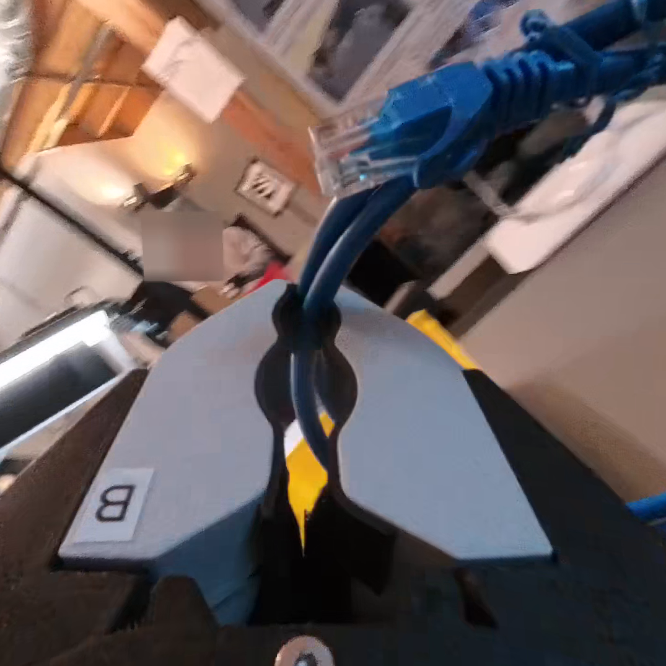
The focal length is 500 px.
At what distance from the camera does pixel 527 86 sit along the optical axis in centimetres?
7.9

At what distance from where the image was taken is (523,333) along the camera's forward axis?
0.495 m

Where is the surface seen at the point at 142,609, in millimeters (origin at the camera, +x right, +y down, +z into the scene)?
(-23, 33, 59)

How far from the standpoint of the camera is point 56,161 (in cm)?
478.5

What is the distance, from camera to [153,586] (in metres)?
0.061

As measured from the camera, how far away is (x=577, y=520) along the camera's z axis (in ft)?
0.228

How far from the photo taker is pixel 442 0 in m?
0.509

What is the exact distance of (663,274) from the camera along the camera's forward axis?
15.62 inches

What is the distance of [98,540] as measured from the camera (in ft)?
0.212

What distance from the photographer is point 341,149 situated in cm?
8.3

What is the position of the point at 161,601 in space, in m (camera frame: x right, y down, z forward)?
(-0.020, 0.031, 0.058)

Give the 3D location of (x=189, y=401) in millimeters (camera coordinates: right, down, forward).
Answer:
(-26, 12, 87)
